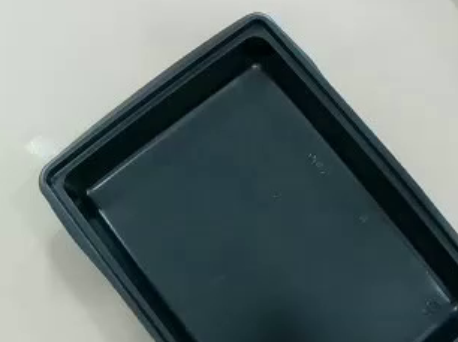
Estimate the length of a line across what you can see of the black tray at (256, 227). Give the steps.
Real size ≈ 13.3 cm
Edges: (157, 340), (390, 157)
Size in the image = sqrt((390 - 157)^2 + (340 - 157)^2) = 296 px
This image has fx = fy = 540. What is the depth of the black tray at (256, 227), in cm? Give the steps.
Distance = focal length * real size / size in the image = 540 * 13.3 / 296 = 24.3 cm
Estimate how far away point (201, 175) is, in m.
0.272
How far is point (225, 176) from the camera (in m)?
0.271
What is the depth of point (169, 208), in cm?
27.1
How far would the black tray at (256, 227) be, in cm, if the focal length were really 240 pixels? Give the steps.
Distance = focal length * real size / size in the image = 240 * 13.3 / 296 = 10.8 cm
